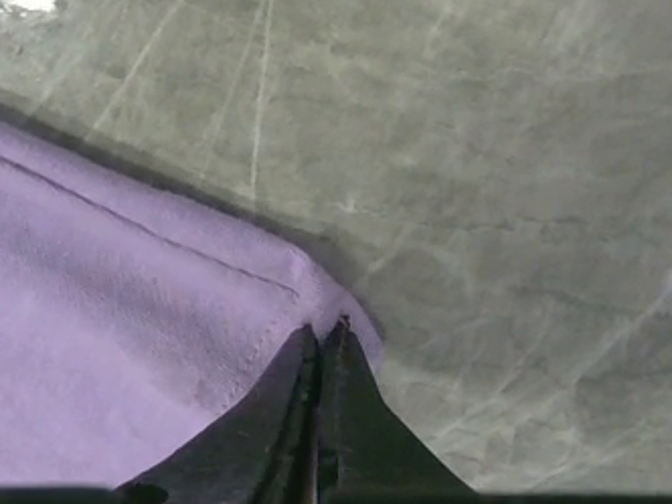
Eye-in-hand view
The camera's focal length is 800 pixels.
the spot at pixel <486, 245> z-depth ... 14.2 centimeters
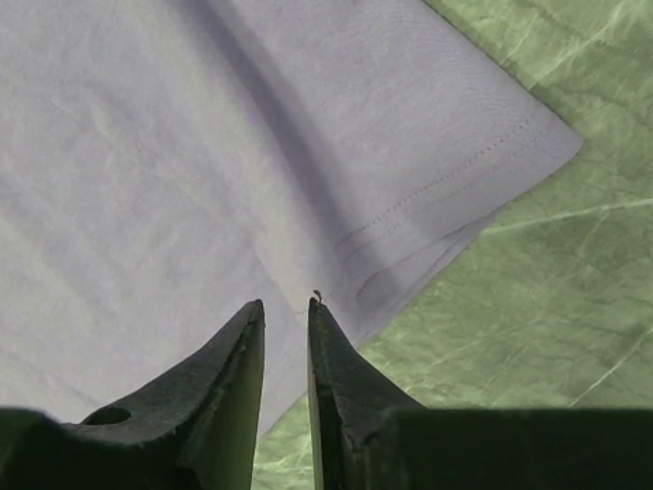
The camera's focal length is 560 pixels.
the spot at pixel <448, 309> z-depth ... 22.7 centimeters
